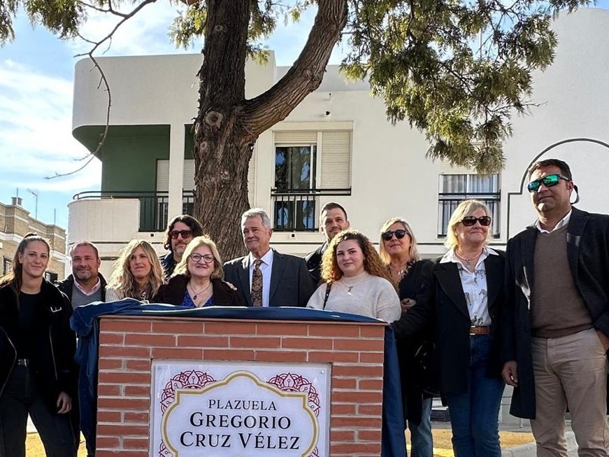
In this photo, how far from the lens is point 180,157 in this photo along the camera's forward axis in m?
17.3

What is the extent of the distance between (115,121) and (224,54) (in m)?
10.1

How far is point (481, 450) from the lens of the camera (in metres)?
4.82

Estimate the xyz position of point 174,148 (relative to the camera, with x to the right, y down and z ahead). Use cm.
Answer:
(-295, -180, 1738)

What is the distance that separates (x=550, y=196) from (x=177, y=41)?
8.79 meters

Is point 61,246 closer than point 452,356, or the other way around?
point 452,356

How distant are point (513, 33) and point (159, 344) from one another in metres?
7.52

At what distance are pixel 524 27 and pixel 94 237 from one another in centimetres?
1085

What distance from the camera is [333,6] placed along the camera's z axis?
8354mm

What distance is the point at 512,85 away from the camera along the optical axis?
32.8ft

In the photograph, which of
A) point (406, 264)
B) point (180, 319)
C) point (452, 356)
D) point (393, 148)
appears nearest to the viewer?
point (180, 319)

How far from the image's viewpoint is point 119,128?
59.1ft

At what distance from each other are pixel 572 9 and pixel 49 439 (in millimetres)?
7797

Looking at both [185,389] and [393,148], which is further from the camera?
[393,148]

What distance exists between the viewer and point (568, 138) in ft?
55.0

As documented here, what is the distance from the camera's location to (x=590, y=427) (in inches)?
174

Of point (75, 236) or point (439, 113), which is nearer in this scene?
point (439, 113)

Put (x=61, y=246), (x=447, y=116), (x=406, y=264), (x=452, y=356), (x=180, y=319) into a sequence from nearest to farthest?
(x=180, y=319), (x=452, y=356), (x=406, y=264), (x=447, y=116), (x=61, y=246)

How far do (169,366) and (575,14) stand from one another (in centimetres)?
1543

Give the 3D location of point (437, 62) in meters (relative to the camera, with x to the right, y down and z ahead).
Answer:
(1.69, -2.11, 9.95)

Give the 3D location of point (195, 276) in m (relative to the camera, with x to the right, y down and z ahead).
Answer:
(-0.72, 0.31, 5.03)

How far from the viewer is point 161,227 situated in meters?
17.7

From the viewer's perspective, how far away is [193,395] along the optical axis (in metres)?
4.10
